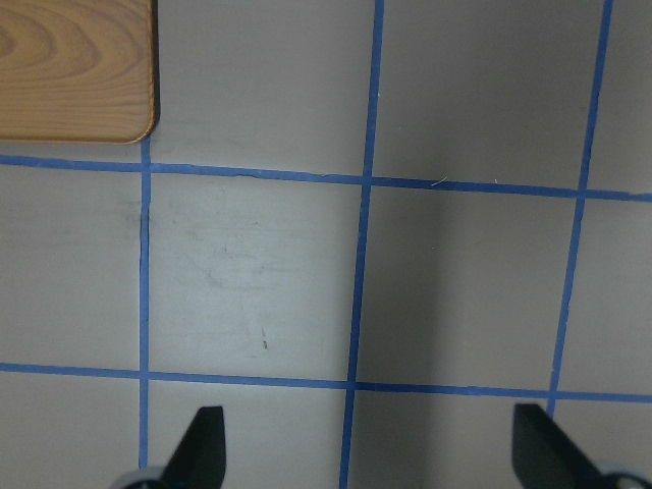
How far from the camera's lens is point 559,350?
0.553 metres

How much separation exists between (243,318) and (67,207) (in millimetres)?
229

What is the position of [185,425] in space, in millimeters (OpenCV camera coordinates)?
(-171, 215, 558)

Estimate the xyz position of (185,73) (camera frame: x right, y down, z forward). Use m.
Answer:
(-0.153, -0.180, 0.500)

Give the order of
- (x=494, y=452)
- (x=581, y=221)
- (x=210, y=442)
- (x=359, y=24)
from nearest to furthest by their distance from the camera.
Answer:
(x=210, y=442) < (x=359, y=24) < (x=581, y=221) < (x=494, y=452)

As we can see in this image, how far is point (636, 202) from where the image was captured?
1.737ft

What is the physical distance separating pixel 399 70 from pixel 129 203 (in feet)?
1.073

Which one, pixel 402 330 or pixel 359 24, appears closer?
pixel 359 24

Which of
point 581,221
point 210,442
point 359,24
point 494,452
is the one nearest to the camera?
point 210,442

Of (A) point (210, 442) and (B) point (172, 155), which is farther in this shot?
(B) point (172, 155)

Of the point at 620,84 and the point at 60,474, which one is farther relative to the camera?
the point at 60,474

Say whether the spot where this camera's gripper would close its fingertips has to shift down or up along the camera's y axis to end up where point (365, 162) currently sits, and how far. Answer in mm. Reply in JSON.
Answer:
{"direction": "up", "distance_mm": 148}

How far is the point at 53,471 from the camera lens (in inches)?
22.18

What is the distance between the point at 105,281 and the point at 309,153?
271 millimetres

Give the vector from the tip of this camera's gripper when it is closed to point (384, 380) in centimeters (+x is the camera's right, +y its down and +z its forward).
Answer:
(5.2, 10.3, 39.4)

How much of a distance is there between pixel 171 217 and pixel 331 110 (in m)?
0.211

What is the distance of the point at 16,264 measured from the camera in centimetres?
52.6

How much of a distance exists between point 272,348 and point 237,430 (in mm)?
110

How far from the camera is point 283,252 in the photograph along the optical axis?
0.530 metres

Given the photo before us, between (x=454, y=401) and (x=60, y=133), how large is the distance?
53.7 centimetres

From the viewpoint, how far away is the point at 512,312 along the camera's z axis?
54.5cm

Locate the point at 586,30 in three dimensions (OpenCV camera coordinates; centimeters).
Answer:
(27.3, -22.8, 50.1)

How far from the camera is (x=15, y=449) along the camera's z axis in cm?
55.8

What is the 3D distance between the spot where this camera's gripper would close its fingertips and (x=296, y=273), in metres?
0.378

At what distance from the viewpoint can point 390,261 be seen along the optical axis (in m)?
0.534

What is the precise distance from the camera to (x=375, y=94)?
19.96 inches

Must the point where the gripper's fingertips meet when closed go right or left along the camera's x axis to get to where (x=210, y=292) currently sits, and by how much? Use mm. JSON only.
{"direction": "left", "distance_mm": 148}
